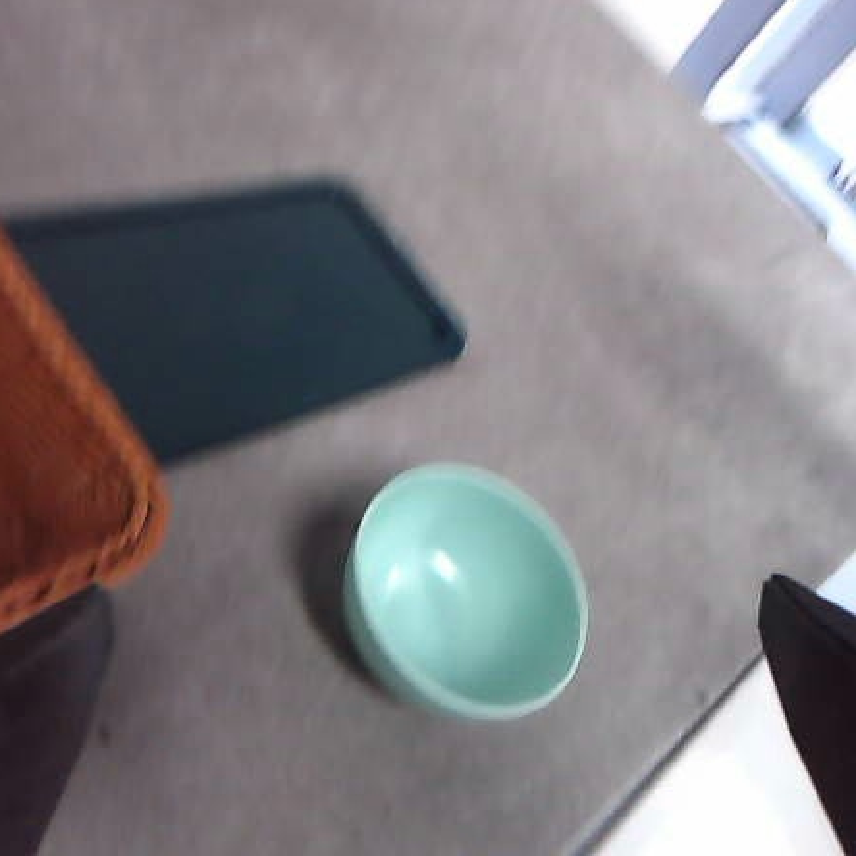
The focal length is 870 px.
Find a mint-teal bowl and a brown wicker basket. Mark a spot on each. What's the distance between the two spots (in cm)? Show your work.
Mint-teal bowl: at (467, 606), depth ≈ 44.3 cm
Brown wicker basket: at (43, 498), depth ≈ 36.1 cm
Offset across the image ≈ 18.8 cm
Depth offset = 44.3 - 36.1 = 8.2 cm
Distance = √(offset across the image² + depth offset²) = √(18.8² + 8.2²) = 20.5 cm
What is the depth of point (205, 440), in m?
0.437
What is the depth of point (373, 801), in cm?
37.7
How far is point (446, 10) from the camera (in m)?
0.856
